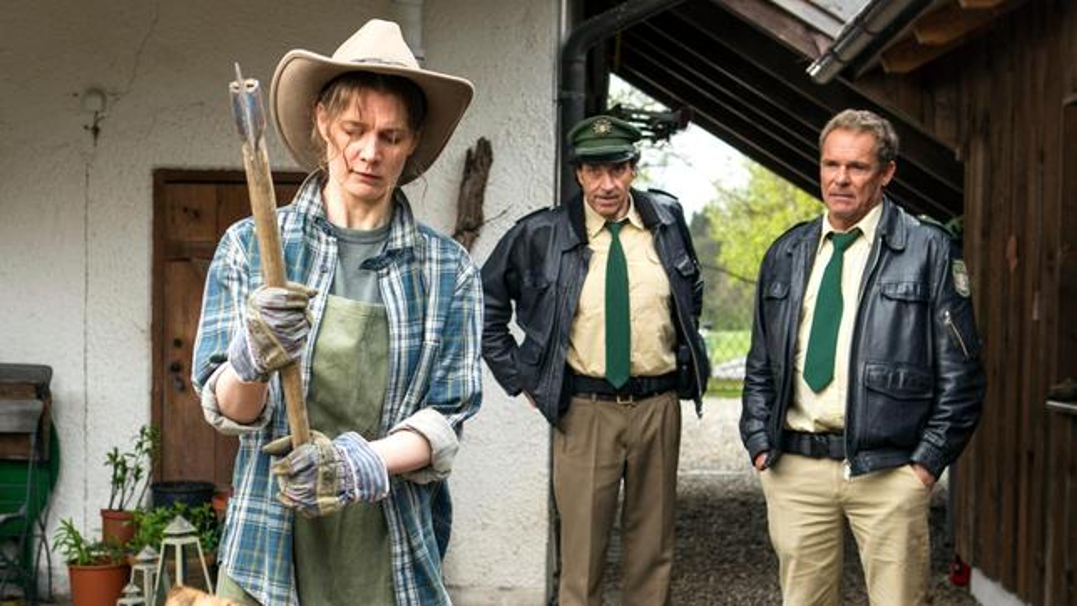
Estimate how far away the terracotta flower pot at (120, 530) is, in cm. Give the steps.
Endpoints: (117, 509), (117, 547)
Actual size ≈ 17.0 cm
Size in the image = 547 - 509 = 38 px
Focal length ≈ 1520 px
Depth = focal length * actual size / size in the image = 1520 * 17.0 / 38 = 680.0 cm
